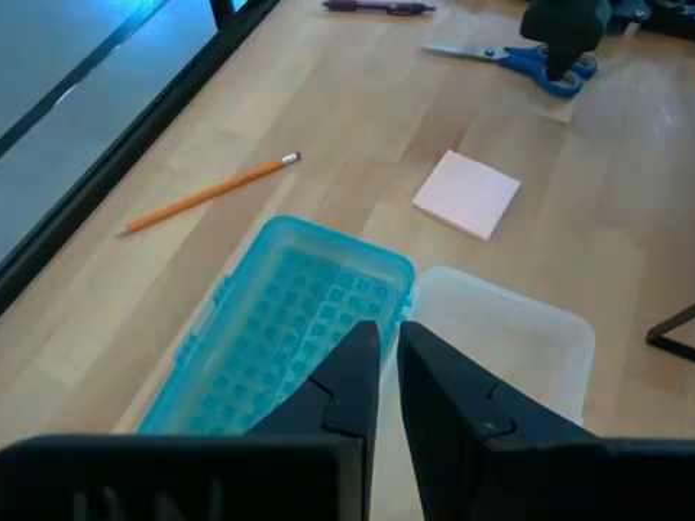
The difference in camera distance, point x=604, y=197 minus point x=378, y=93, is -7.4cm.
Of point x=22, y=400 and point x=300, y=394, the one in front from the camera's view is point x=300, y=394.
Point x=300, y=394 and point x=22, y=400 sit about 38.9cm from each other.
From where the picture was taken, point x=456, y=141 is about 48.0cm away.
